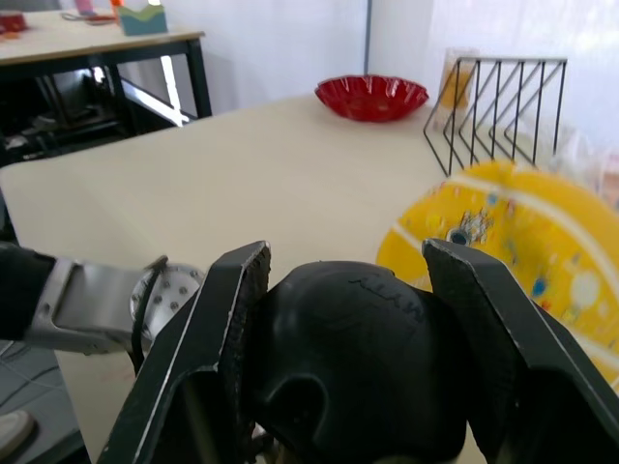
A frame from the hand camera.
Question: From the camera, how far is the black handle at (359, 358) (cm)? Answer in JSON.
Answer: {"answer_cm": 6.4}

Question: Which is closer to the camera if you compare the spot at pixel (284, 352) and the spot at pixel (22, 446)? Answer in JSON.
Answer: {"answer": "spot at pixel (284, 352)"}

Question: Give the range difference of the spot at pixel (84, 410) relative to the spot at pixel (133, 320). Report lengths in cm. Answer in JSON.
Answer: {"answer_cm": 5.2}

